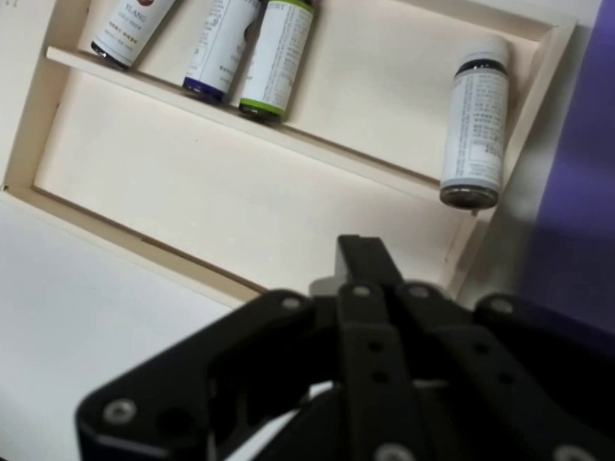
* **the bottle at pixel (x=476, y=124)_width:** 23 mm
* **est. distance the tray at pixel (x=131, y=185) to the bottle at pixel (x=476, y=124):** 189 mm
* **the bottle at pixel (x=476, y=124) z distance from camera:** 213 mm
